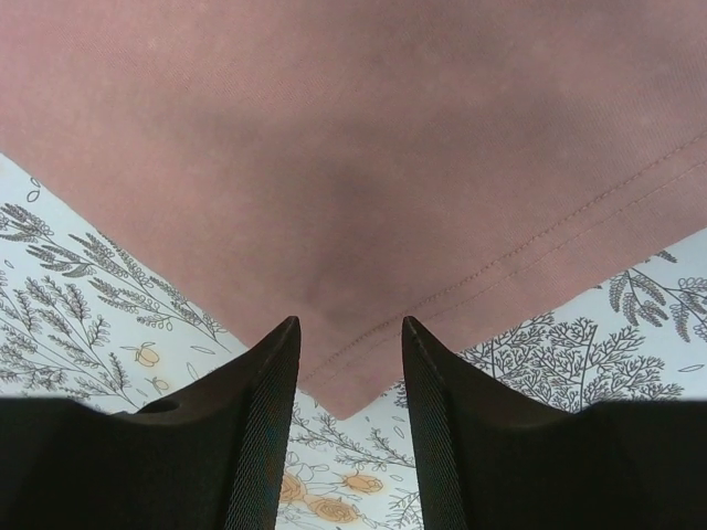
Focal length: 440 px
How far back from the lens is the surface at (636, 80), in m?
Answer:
about 0.106 meters
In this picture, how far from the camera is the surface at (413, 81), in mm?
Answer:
about 115 millimeters
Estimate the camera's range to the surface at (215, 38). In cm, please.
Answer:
about 11.7 centimeters
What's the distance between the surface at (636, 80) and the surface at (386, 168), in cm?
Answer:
about 6.7 centimeters
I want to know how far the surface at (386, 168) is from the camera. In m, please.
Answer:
about 0.130 meters
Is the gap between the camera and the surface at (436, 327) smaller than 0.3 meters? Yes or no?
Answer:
yes
